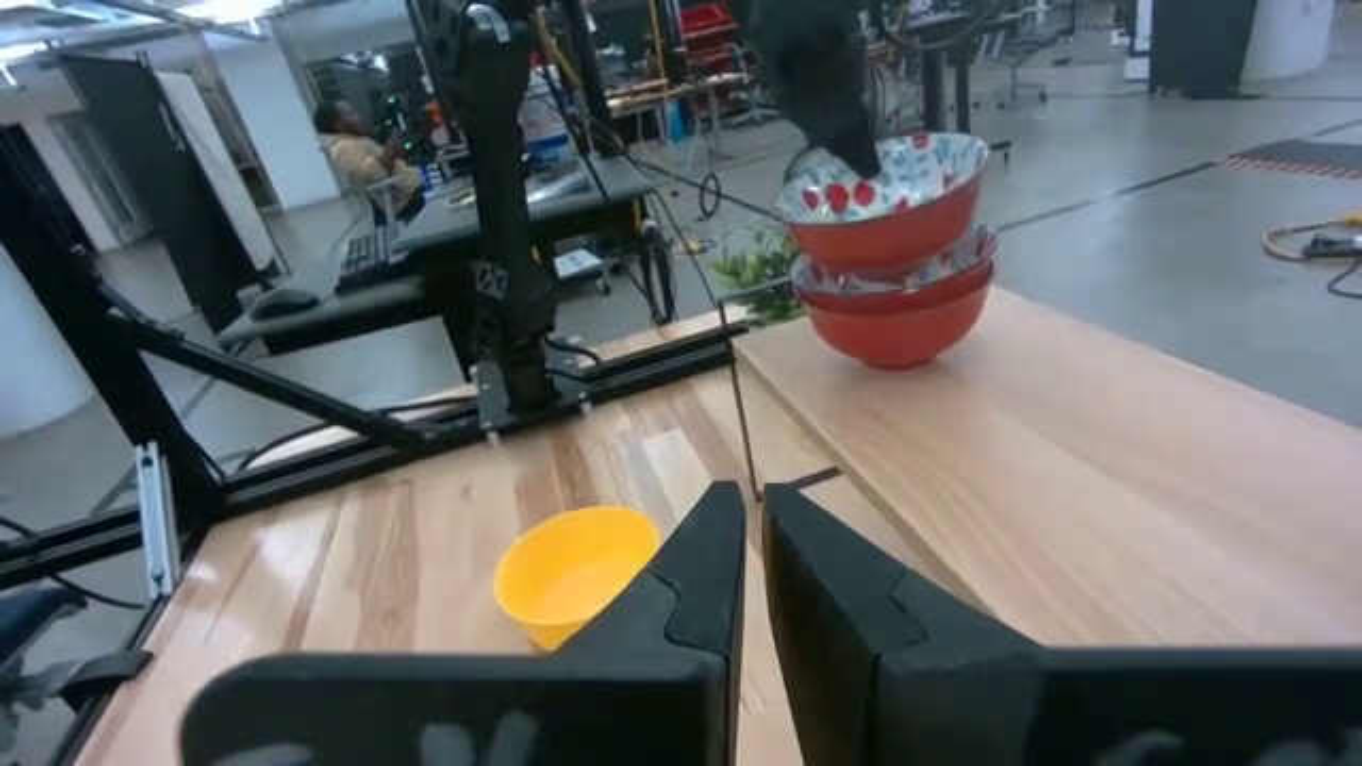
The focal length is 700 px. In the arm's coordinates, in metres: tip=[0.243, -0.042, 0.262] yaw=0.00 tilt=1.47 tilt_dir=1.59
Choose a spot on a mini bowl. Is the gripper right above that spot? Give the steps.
Mini bowl: at (890, 341)
Where the gripper would land: below the picture
Gap right in the picture ≈ 0.093 m
Gap up in the picture ≈ 0.283 m
Picture right, in the arm's axes = (cos(yaw), sin(yaw)) = (cos(0.00), sin(0.00)) = (1.000, 0.000)
Picture up, in the arm's axes = (-sin(yaw), cos(yaw)) = (0.000, 1.000)
Move = gap right × picture right + gap up × picture up = 0.093 × (1.000, 0.000) + 0.283 × (0.000, 1.000) = (0.093, 0.283) m
Target = tip + move = (0.243, -0.042) + (0.093, 0.283) = (0.336, 0.241) m
Distance to move = √(0.093² + 0.283²) = 0.298 m
Lined up (within 0.02 m)? 0.298 ≥ 0.02, so no
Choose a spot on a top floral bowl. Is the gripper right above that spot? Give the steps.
Top floral bowl: at (877, 222)
Where the gripper would land: below the picture
Gap right in the picture ≈ 0.084 m
Gap up in the picture ≈ 0.265 m
Picture right, in the arm's axes = (cos(yaw), sin(yaw)) = (cos(0.00), sin(0.00)) = (1.000, 0.000)
Picture up, in the arm's axes = (-sin(yaw), cos(yaw)) = (0.000, 1.000)
Move = gap right × picture right + gap up × picture up = 0.084 × (1.000, 0.000) + 0.265 × (0.000, 1.000) = (0.084, 0.265) m
Target = tip + move = (0.243, -0.042) + (0.084, 0.265) = (0.327, 0.223) m
Distance to move = √(0.084² + 0.265²) = 0.278 m
Lined up (within 0.02 m)? 0.278 ≥ 0.02, so no
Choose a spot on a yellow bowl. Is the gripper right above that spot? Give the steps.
Yellow bowl: at (575, 560)
Where the gripper would land: below the picture
Gap right in the picture ≈ -0.134 m
Gap up in the picture ≈ 0.316 m
Picture right, in the arm's axes = (cos(yaw), sin(yaw)) = (cos(0.00), sin(0.00)) = (1.000, 0.000)
Picture up, in the arm's axes = (-sin(yaw), cos(yaw)) = (0.000, 1.000)
Move = gap right × picture right + gap up × picture up = -0.134 × (1.000, 0.000) + 0.316 × (0.000, 1.000) = (-0.134, 0.316) m
Target = tip + move = (0.243, -0.042) + (-0.134, 0.316) = (0.109, 0.274) m
Distance to move = √((-0.134)² + 0.316²) = 0.343 m
Lined up (within 0.02 m)? 0.343 ≥ 0.02, so no
